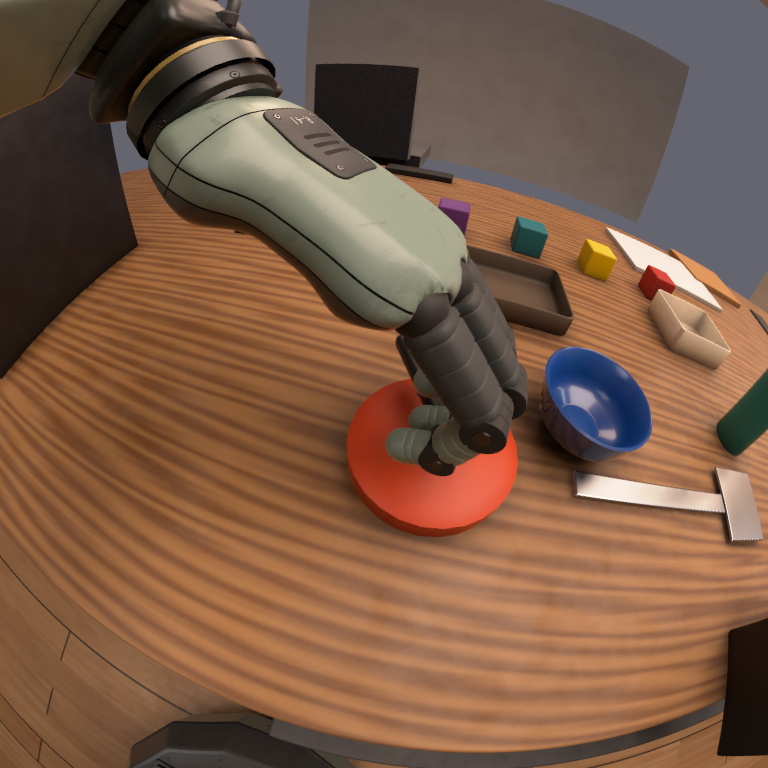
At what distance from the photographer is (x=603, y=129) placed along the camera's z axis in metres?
3.002

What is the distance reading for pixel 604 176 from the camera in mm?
3478

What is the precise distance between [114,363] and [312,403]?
226 mm

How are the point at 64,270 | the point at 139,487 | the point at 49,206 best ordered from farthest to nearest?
the point at 64,270 → the point at 49,206 → the point at 139,487

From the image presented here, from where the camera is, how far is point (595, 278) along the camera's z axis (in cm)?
49.0

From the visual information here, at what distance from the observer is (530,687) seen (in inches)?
5.59

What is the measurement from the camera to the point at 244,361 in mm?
299

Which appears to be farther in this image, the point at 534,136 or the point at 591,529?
the point at 534,136

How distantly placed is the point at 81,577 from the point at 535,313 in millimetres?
485

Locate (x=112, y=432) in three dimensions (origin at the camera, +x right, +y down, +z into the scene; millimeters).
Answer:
(-235, 42, 232)

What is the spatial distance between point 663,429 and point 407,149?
1.854 metres

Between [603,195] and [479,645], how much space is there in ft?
17.892

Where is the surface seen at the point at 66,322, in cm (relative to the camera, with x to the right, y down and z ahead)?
(-42.6, -8.3, 31.8)

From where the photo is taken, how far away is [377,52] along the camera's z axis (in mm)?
2987

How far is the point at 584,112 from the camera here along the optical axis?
293.1 cm

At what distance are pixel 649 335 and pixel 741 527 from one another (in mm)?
304

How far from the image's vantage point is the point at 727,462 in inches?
10.27

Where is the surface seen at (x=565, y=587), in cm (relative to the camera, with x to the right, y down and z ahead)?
(12.6, 14.2, 18.8)

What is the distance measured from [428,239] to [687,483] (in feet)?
1.167

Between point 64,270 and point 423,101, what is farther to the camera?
point 423,101

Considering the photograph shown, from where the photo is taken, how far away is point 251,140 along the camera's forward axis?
0.082 metres

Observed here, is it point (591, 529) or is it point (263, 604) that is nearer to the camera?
point (263, 604)

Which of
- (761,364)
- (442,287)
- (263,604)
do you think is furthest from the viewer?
(761,364)
